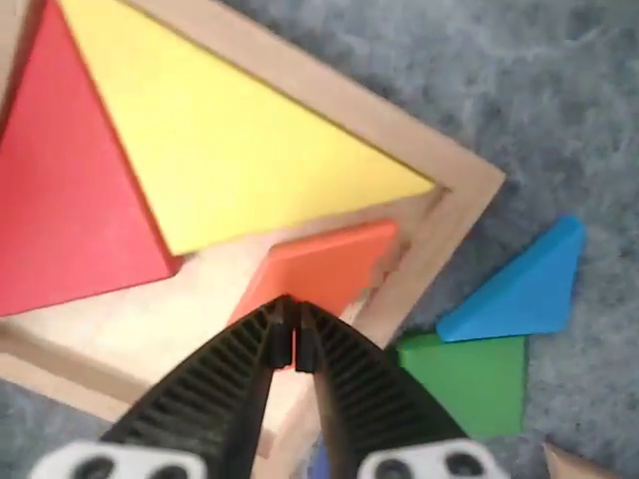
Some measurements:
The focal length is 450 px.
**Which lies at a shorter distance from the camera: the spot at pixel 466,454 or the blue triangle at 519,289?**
the spot at pixel 466,454

